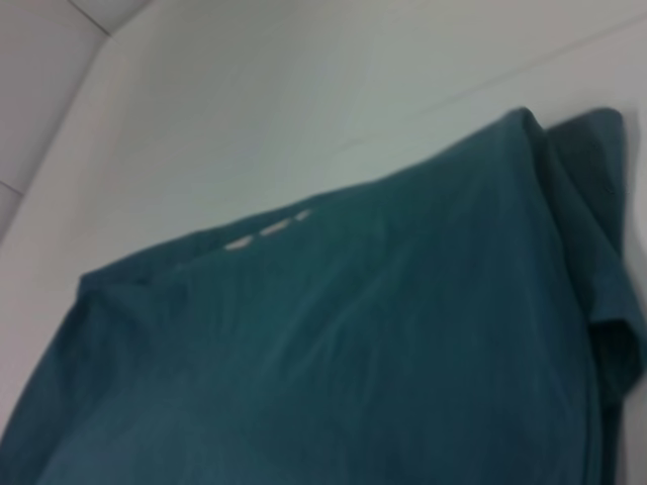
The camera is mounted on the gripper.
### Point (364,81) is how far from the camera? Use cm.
51.0 centimeters

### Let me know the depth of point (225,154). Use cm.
60.9 centimeters

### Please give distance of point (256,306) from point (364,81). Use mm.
210 millimeters

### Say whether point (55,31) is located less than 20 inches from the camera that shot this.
No

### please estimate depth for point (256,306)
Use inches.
17.3 inches

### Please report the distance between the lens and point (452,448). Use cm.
28.4 centimeters

